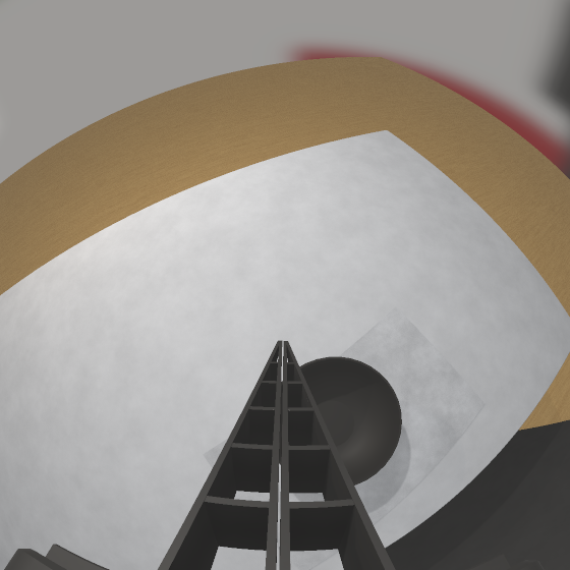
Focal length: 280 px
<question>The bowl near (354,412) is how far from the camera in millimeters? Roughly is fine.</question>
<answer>388</answer>
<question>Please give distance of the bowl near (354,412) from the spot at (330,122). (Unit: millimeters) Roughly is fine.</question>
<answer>2679</answer>
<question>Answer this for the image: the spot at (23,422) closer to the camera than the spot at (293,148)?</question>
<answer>Yes.</answer>
